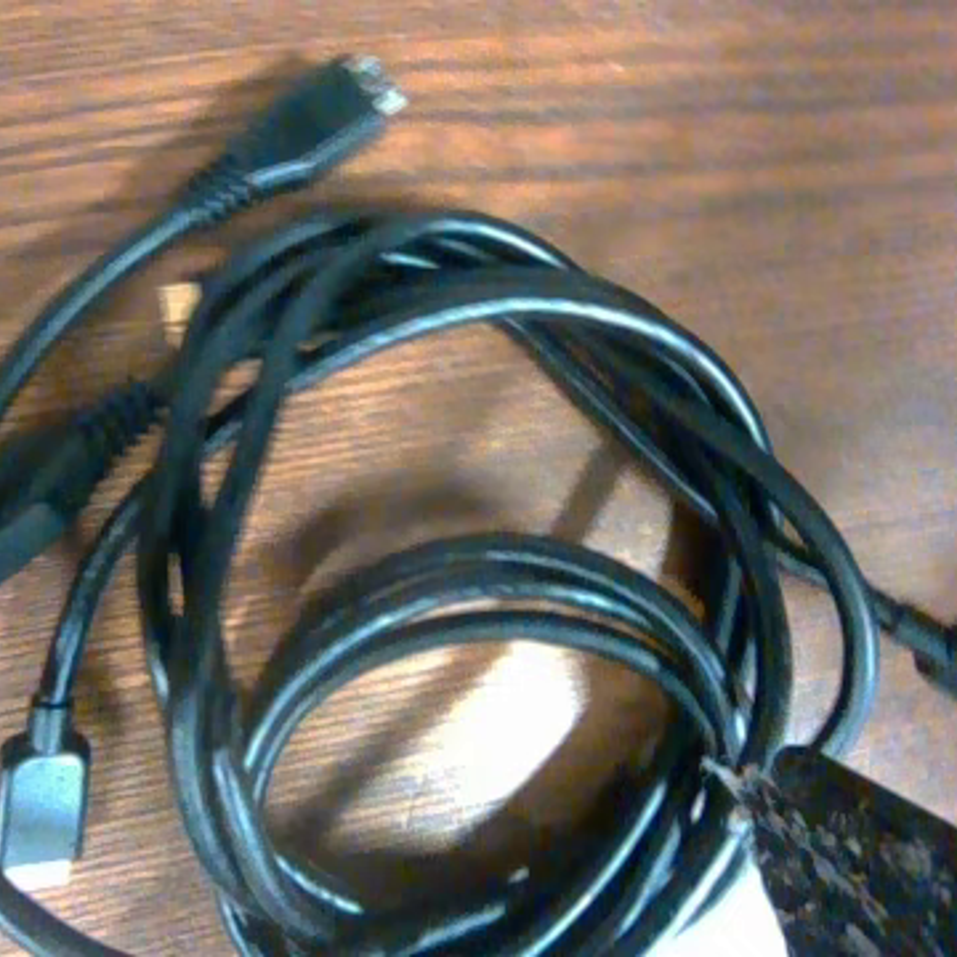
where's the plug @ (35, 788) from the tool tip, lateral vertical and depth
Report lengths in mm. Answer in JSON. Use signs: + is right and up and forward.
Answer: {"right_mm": -54, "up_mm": -38, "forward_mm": 36}
